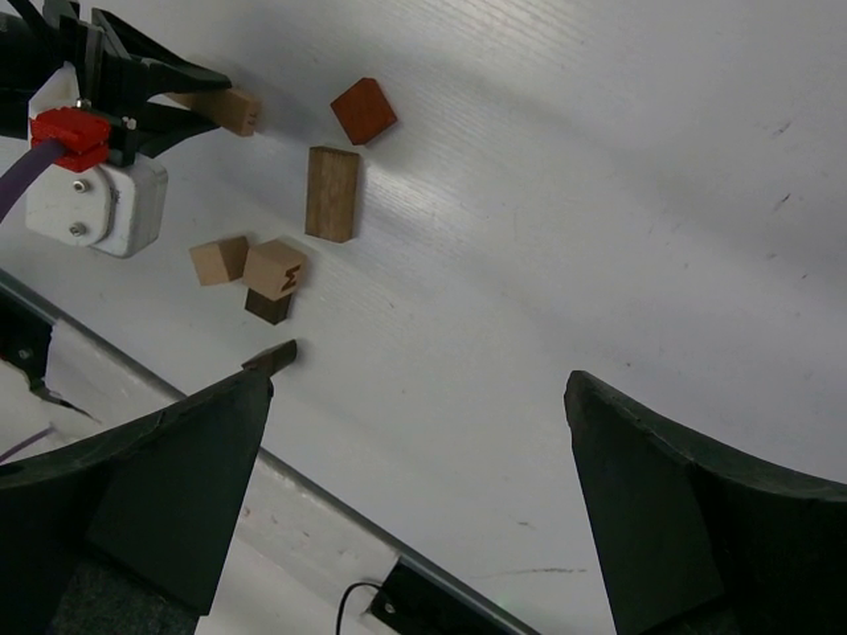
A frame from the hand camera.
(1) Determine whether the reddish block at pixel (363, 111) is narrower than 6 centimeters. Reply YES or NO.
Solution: YES.
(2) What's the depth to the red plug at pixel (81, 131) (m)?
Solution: 0.188 meters from the camera.
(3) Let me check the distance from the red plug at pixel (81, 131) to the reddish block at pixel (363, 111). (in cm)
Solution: Around 16.6 centimeters.
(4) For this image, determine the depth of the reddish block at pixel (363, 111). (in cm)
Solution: I'd say 31.8 centimeters.
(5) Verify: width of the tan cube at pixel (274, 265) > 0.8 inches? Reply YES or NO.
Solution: YES.
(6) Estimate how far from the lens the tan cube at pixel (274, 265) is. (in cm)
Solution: About 36.5 centimeters from the camera.
